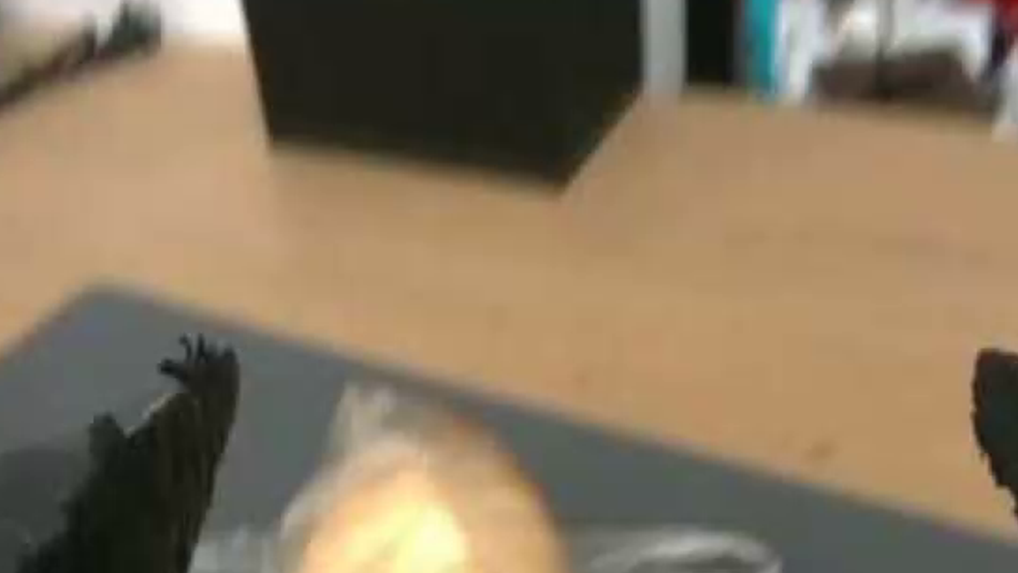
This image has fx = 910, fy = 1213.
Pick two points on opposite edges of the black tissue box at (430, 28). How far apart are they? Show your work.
Actual span ≈ 21.0 cm
Edge pixels: (247, 27), (638, 31)
Span in pixels = √((638 − 247)² + (31 − 27)²) = 391 px
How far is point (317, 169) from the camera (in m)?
0.445
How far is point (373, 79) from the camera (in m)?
0.462
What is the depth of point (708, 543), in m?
0.256
